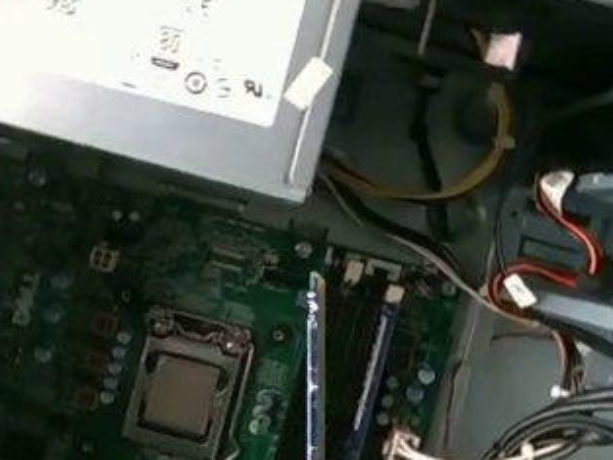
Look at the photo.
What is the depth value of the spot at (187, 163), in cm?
Close to 23.0cm.

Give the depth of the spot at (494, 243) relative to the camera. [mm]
It's roughly 388mm from the lens.

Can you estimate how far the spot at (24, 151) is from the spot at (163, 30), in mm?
Around 170mm, point to point.

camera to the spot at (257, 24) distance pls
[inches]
It's roughly 9.1in from the lens.

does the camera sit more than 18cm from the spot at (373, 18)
Yes.

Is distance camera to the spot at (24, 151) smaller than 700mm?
Yes.

